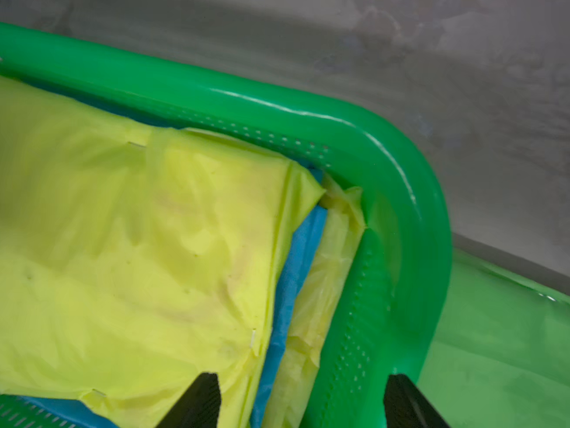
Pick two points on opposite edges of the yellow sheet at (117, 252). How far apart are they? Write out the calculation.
True size ≈ 17.9 cm
Edge pixels: (76, 398), (153, 127)
Size in pixels = √((153 - 76)² + (398 - 127)²) = 282 px
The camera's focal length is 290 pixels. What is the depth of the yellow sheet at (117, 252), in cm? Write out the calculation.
Distance from the camera = focal length × true size / size in pixels = 290 × 17.9 / 282 = 18.4 cm
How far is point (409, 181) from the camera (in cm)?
12.2
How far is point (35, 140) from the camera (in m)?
0.186
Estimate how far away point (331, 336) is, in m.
0.218
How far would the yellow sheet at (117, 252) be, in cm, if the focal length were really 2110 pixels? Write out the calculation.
Distance from the camera = focal length × true size / size in pixels = 2110 × 17.9 / 282 = 133.9 cm
